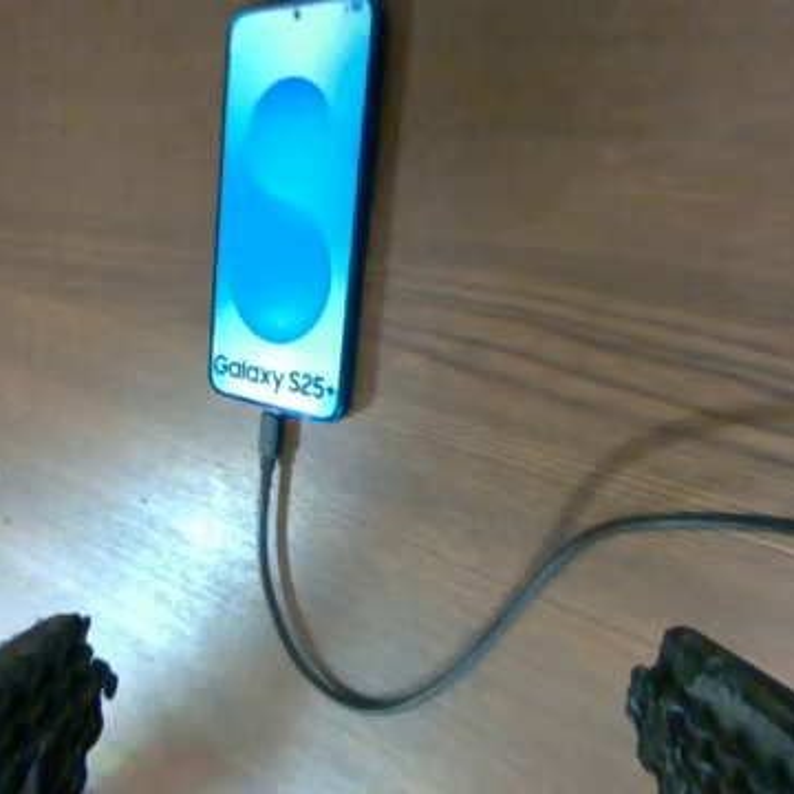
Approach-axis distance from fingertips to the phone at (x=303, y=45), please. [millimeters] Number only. 231
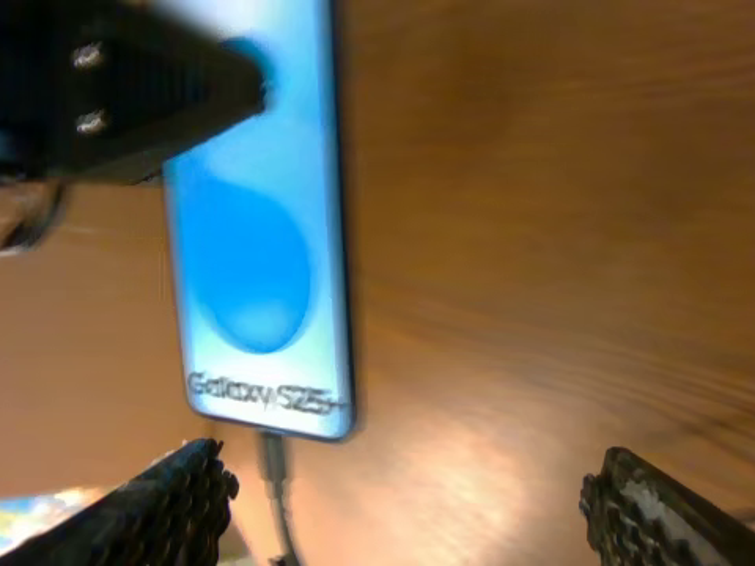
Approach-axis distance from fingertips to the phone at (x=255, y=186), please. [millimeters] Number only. 87
